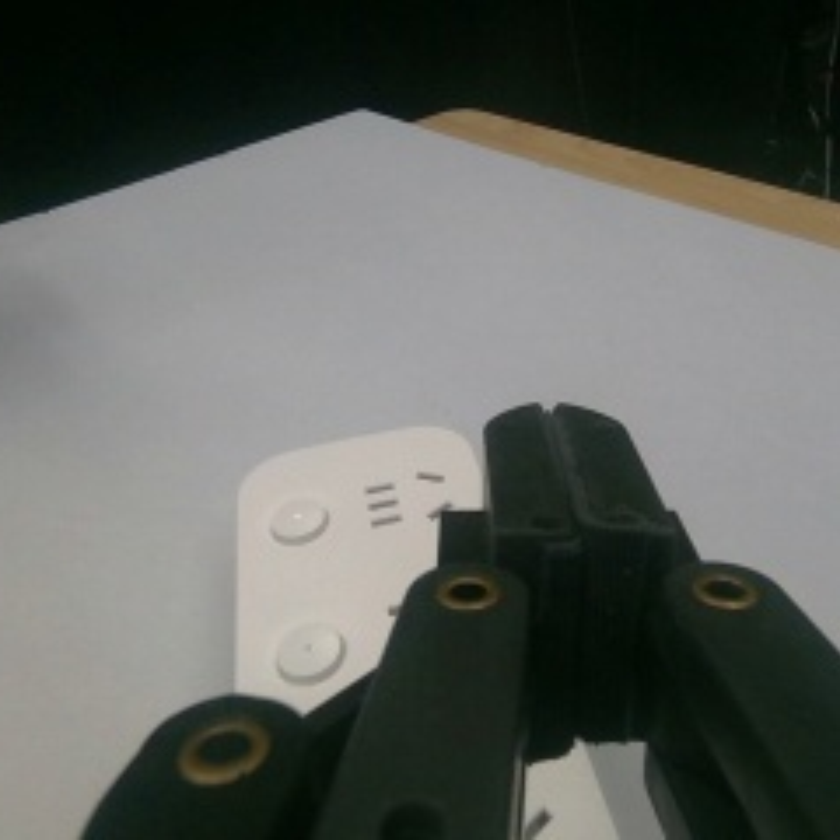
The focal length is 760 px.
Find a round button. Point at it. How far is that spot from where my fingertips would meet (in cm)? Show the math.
Where the fingertips would meet: at (524, 464), depth ~ 11.2 cm
Round button: at (313, 649), depth ~ 16.9 cm
Forward = object depth - fingertip depth = 16.9 - 11.2 = 5.7 cm
Right of the fingertips ~ -4.2 cm
Down from the fingertips ~ 4.4 cm
Straight-line distance = sqrt(forward**2 + right**2 + down**2) = sqrt(5.7**2 + (-4.2)**2 + 4.4**2) = 8.3 cm
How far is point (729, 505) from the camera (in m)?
0.241
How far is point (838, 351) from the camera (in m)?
0.303
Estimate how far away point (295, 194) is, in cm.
47.6
